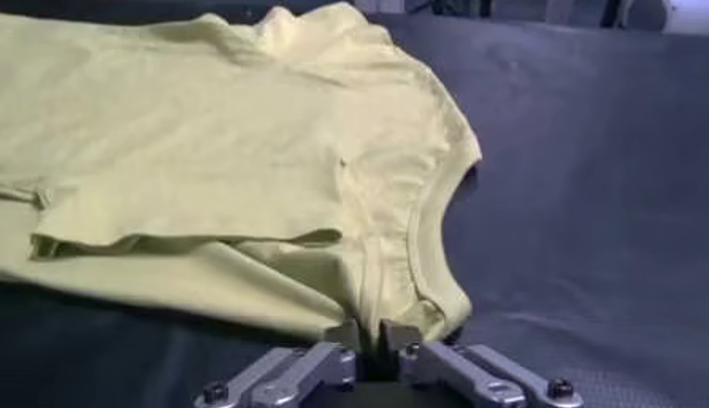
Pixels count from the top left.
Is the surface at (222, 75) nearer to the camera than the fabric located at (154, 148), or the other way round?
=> fabric located at (154, 148)
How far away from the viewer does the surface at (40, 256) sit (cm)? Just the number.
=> 28.2
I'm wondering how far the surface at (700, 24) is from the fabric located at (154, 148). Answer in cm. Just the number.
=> 261.6
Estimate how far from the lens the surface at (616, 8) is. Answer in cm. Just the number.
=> 206.3
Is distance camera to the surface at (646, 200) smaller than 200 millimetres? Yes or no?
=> no
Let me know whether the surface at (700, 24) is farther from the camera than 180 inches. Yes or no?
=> no
